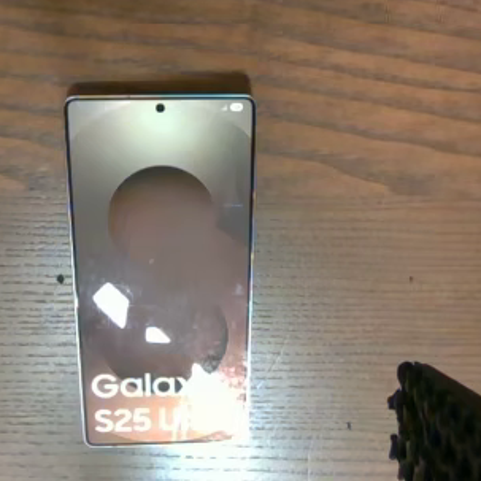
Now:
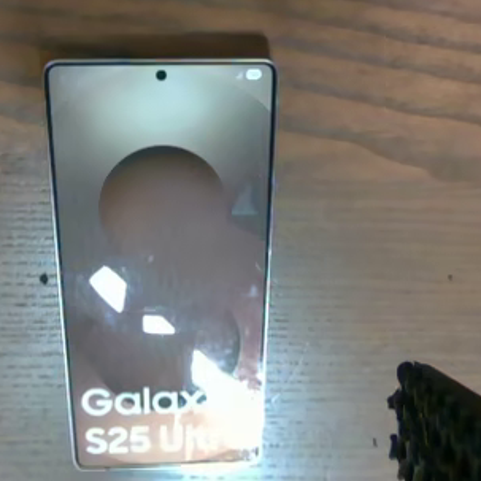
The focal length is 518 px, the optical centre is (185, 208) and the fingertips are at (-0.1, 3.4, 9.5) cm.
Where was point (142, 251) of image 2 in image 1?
[144, 255]
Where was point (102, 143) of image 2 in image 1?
[111, 164]
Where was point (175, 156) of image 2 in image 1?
[172, 174]
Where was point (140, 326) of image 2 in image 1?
[142, 320]
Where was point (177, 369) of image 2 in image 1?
[173, 357]
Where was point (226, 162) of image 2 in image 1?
[214, 180]
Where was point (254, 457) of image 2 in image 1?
[242, 438]
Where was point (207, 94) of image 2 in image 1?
[198, 123]
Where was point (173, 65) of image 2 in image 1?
[170, 100]
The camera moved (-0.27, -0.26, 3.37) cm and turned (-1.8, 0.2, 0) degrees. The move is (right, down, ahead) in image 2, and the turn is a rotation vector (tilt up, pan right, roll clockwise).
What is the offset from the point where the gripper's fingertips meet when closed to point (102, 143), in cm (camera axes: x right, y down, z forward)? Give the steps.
Same point in image 1: (111, 164)
Lens distortion: small
Without the rotation = (111, 164) rotated by (1.8, -0.2, 0) degrees = (109, 148)
Shift in x = 109 − 102 = 7 px, too small to triangulate
Depth by eye ≈ 17.2 cm
Right of the camera = (x − centre x) × depth / focal length = (102 − 185) × 17.2 / 518 = -2.8 cm
Down from the camera = (y − centre y) × depth / focal length = (143 − 208) × 17.2 / 518 = -2.2 cm
From the fingertips = (right, down, depth) − fingertips = (-2.8, -2.2, 17.2) − (-0.1, 3.4, 9.5) = (-2.7, -5.6, 7.7) cm
Between the fingers? no
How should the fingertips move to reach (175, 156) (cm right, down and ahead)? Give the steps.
Same point in image 1: (172, 174)
Lens distortion: small
Without the rotation = (172, 174) rotated by (1.8, -0.2, 0) degrees = (170, 158)
Shift in x = 170 − 175 = -5 px, too small to triangulate
Depth by eye ≈ 17.6 cm
Right of the camera = (x − centre x) × depth / focal length = (175 − 185) × 17.6 / 518 = -0.3 cm
Down from the camera = (y − centre y) × depth / focal length = (156 − 208) × 17.6 / 518 = -1.8 cm
From the fingertips = (right, down, depth) − fingertips = (-0.3, -1.8, 17.6) − (-0.1, 3.4, 9.5) = (-0.2, -5.2, 8.1) cm
Between the fingers? no
